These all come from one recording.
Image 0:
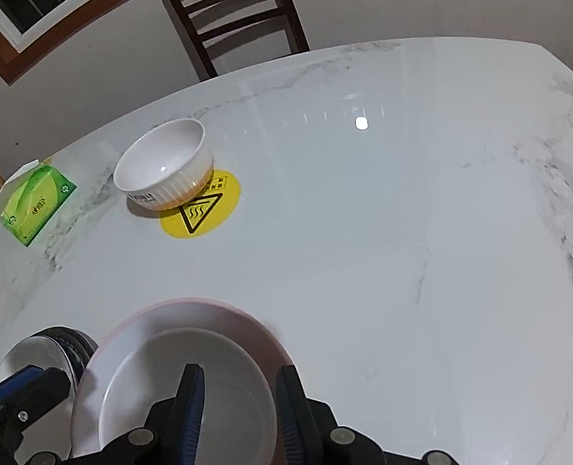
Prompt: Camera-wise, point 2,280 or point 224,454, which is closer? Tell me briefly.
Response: Point 224,454, I think.

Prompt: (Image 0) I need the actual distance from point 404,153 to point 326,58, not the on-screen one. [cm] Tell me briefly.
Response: approx 27.3 cm

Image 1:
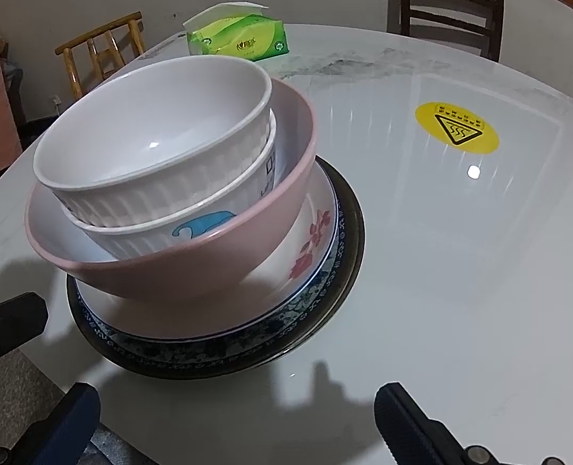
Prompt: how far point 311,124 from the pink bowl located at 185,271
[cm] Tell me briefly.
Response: roughly 8.1 cm

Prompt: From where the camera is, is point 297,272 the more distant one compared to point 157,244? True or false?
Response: True.

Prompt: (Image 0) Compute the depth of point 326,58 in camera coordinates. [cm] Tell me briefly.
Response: Somewhere near 49.4 cm.

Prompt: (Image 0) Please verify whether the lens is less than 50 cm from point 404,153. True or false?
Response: True.

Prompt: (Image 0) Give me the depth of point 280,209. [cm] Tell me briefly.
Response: Looks like 31.6 cm.

